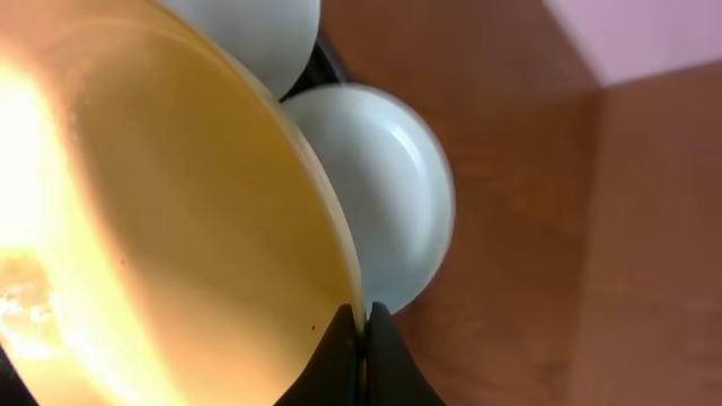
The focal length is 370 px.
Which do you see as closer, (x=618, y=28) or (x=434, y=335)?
(x=434, y=335)

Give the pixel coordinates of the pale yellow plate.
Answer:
(148, 226)

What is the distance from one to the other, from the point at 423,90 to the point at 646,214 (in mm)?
445

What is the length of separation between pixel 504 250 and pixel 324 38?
0.342m

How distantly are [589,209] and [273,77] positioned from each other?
0.605 m

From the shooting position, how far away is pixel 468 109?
436 millimetres

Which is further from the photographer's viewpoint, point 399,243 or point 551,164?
point 551,164

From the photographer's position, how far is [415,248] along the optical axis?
338mm

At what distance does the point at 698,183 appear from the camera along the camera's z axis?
0.533 meters

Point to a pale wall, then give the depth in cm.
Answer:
(666, 33), 56.5 cm

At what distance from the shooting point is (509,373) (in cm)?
47.9

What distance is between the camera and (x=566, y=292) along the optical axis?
58.4 cm

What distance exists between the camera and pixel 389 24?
362mm

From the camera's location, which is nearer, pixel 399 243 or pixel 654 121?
pixel 399 243

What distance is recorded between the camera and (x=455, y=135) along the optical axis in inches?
16.55

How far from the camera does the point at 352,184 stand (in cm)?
30.9

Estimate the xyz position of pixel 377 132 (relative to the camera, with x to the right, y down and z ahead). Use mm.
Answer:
(17, -59, 315)

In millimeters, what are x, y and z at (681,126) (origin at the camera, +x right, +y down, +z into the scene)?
(511, -118, 572)

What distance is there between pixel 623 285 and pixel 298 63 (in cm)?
59.4
